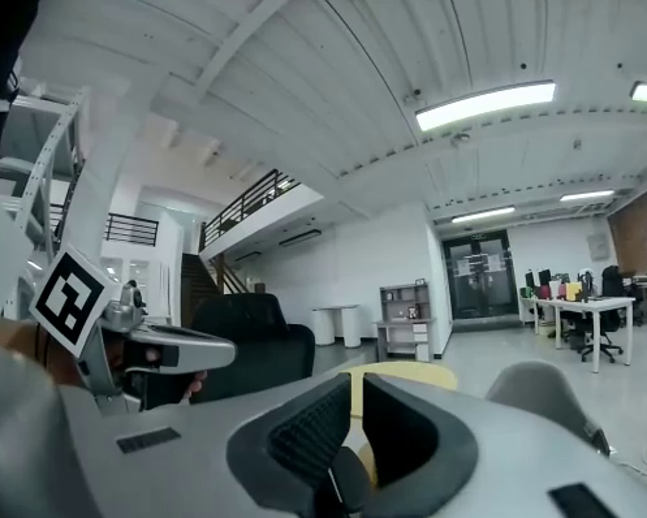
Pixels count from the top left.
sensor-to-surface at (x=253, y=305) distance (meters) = 0.7
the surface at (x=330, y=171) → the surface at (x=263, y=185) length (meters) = 2.3
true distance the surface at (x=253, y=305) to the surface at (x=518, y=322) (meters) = 5.8
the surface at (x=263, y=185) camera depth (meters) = 4.4
